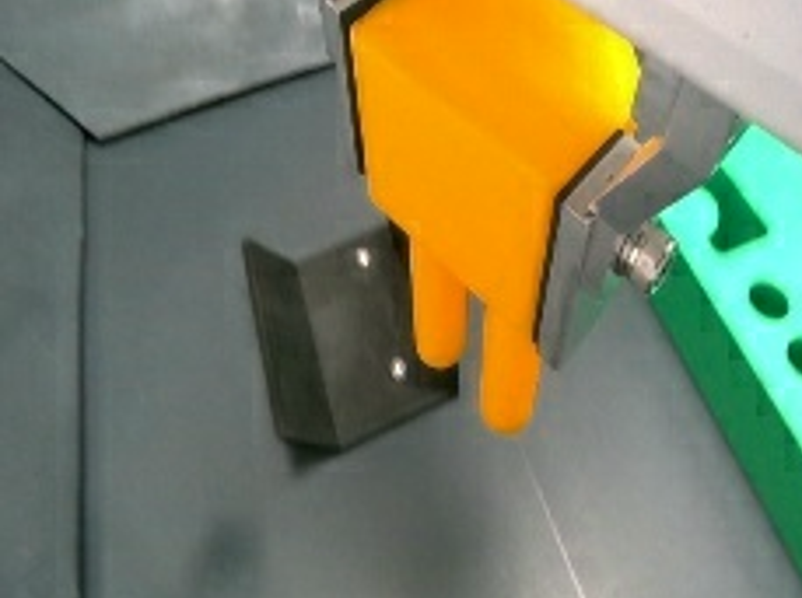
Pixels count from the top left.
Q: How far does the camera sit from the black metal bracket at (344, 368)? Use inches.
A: About 13.7 inches
